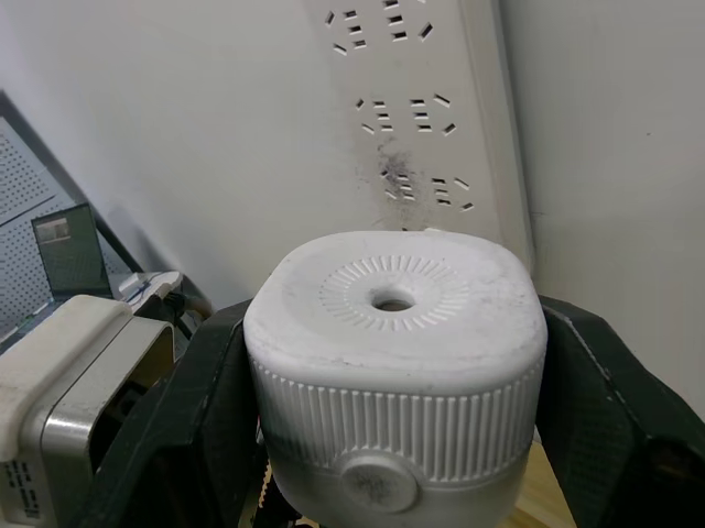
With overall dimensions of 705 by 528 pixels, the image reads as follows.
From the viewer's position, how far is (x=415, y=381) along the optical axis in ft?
0.210

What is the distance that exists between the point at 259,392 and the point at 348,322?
2.0 cm

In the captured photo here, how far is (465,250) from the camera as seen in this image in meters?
0.099

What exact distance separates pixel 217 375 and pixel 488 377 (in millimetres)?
42

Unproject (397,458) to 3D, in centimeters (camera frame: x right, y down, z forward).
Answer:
(0.7, 3.2, 6.9)

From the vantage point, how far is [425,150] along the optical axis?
19.5cm

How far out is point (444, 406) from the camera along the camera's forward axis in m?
0.064

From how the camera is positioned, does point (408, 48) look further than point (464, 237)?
Yes

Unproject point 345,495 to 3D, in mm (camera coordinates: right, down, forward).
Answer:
(-2, 41, 75)

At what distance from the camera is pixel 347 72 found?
0.639 feet

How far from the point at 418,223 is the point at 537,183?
63mm

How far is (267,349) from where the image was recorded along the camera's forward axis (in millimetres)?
71

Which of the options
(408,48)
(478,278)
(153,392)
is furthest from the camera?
(408,48)

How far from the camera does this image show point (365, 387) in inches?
2.57

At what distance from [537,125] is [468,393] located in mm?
149

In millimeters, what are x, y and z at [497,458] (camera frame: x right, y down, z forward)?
(24, 33, 72)

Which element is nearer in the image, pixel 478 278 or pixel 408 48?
pixel 478 278

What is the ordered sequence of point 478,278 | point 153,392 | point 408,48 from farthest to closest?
point 408,48 → point 478,278 → point 153,392

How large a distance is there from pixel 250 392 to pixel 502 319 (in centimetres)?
4.8

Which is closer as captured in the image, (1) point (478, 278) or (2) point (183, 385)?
(2) point (183, 385)

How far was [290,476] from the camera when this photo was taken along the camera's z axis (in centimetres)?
8.0

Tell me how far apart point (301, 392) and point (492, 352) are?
1.22 inches

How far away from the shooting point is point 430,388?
0.064 m
